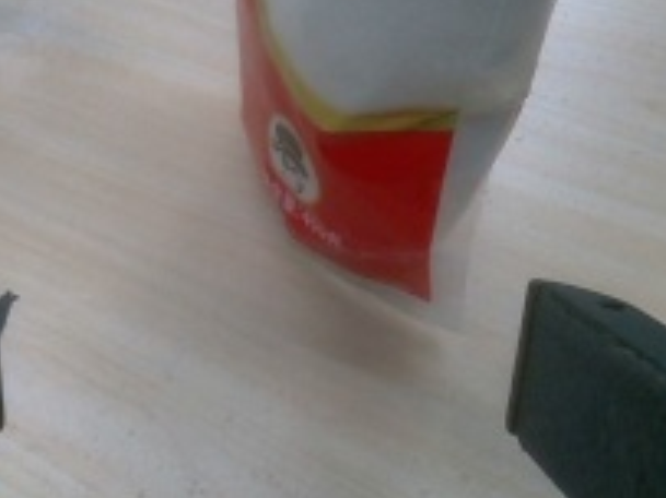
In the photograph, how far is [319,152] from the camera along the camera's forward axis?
6.29 inches

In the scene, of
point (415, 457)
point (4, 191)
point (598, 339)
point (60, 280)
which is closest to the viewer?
point (598, 339)

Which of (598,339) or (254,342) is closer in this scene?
(598,339)

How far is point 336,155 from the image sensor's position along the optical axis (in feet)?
0.52

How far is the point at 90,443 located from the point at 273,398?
4.5 centimetres

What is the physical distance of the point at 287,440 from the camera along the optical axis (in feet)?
0.54

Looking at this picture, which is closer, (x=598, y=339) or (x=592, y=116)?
(x=598, y=339)

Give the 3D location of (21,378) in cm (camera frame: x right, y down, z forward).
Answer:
(-7.8, 3.3, 16.9)

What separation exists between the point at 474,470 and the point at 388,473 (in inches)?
0.74

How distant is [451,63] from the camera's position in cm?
13.3

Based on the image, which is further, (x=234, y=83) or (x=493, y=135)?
(x=234, y=83)

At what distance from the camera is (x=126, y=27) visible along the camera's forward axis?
277mm

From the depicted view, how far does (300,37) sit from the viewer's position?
148mm

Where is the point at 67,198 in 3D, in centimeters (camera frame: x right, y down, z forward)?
(-8.2, -1.6, 21.2)

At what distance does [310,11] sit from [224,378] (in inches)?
3.46

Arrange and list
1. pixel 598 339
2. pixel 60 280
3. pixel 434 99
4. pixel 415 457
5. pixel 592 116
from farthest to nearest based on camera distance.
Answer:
pixel 592 116 > pixel 60 280 > pixel 415 457 > pixel 434 99 > pixel 598 339

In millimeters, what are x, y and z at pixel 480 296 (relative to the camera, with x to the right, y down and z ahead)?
(37, 13, 199)

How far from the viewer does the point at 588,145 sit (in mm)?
243

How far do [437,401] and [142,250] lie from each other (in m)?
0.09

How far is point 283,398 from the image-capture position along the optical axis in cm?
17.3

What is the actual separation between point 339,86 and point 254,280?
0.229 ft

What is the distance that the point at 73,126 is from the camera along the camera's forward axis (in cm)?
23.5

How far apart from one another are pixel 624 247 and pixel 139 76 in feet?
0.55
